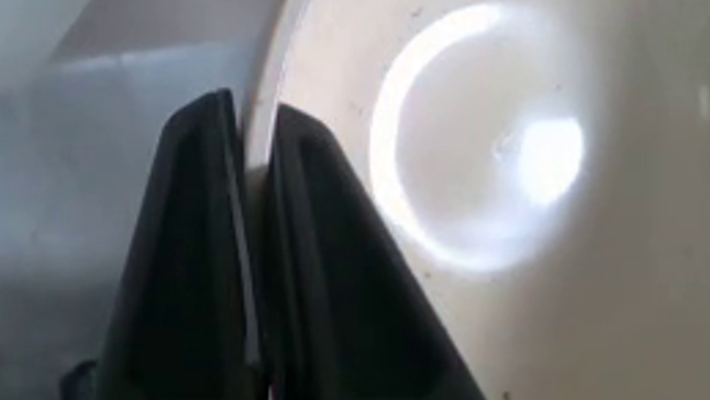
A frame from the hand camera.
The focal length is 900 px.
What depth would a depth sensor at the camera report for the spot at 494,343 (meters)? Digits only.
Answer: 0.175
For my depth test, please say which of the spot at 546,204 and the spot at 64,4 is the farther object.
Answer: spot at 64,4
Next: depth of the spot at 91,69 minus depth of the spot at 470,253. Give it in meters. Digits only.
Answer: 0.645
I want to know how far the spot at 494,343 is from the spot at 91,69. Give it in meters. Digits only.
Answer: 0.720
